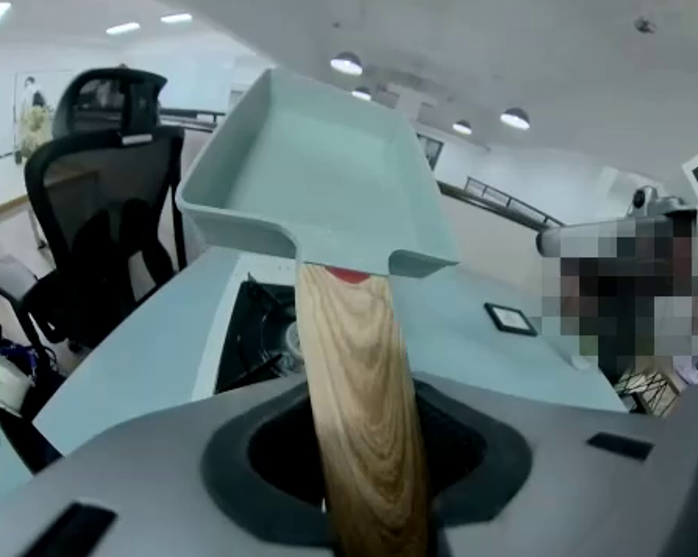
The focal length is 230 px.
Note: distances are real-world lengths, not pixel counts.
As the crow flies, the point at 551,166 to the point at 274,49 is 6.09 metres.
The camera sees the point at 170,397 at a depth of 0.26 metres.
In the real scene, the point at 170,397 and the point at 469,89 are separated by 6.35 metres, point to point.
